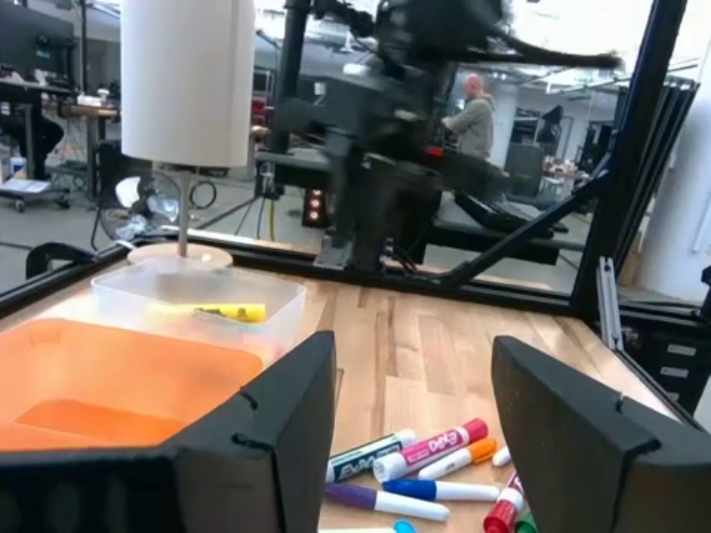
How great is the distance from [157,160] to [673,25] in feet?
2.187

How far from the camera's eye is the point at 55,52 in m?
3.757

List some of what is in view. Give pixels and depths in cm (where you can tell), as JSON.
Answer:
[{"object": "clear bin", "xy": [200, 296]}, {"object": "orange bin", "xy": [61, 387], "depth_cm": 39.8}, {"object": "yellow marker", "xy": [237, 313]}]

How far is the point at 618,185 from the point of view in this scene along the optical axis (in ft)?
2.226

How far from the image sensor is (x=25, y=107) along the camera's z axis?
11.600 ft

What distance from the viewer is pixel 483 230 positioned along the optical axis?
0.965 metres

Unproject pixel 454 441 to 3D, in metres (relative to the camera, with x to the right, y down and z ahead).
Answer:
(0.075, 0.133, 0.359)

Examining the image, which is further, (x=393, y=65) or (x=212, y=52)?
(x=212, y=52)

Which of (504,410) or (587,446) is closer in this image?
(587,446)

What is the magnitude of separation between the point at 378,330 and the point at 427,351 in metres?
0.066

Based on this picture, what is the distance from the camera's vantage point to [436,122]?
14.09 inches

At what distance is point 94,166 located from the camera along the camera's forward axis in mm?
3680

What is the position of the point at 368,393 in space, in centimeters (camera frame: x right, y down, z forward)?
(1.2, 11.5, 43.6)

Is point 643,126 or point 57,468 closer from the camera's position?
point 57,468

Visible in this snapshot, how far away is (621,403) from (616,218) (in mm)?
716

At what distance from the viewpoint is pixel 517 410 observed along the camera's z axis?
0.090 m

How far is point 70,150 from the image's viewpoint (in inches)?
153.33

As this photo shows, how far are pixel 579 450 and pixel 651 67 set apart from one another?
0.729 metres
